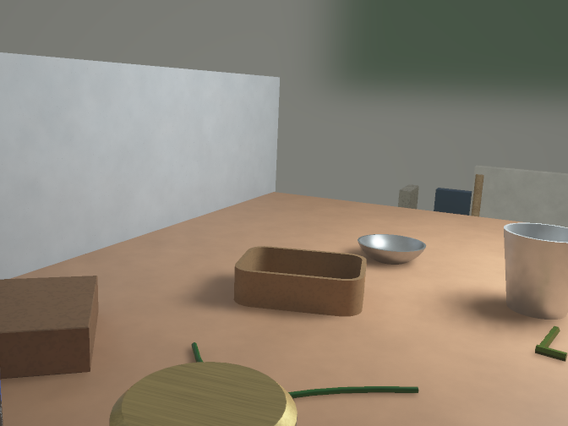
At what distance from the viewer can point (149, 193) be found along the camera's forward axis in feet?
2.975

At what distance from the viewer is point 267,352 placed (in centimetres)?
52.0

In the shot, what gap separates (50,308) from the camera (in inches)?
19.56

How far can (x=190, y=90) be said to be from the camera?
97.6 cm

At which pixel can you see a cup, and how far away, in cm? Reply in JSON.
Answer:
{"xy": [543, 268], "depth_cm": 60.9}

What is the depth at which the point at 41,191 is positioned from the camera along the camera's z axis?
710 millimetres

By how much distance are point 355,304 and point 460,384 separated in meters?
0.158

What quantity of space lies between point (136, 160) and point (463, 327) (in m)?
0.528

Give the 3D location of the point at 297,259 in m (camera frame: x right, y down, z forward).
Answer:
(0.016, 0.058, 0.712)

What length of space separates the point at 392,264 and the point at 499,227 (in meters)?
0.361

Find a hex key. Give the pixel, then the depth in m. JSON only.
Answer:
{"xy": [548, 351], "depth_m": 0.534}

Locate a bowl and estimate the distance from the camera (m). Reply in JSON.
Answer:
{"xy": [391, 245], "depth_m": 0.858}

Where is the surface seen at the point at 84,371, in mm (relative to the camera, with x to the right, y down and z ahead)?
(-162, 128, 469)

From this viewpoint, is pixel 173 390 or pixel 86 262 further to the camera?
pixel 86 262

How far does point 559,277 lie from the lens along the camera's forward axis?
1.998 ft

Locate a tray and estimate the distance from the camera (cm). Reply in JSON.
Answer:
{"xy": [301, 286], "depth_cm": 61.1}

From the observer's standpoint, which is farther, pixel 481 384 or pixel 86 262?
pixel 86 262

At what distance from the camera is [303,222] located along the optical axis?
40.73 inches

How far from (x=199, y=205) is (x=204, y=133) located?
5.10 inches

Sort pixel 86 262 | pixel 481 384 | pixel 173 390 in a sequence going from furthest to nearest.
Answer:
pixel 86 262
pixel 481 384
pixel 173 390

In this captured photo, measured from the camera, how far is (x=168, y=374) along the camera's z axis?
224mm
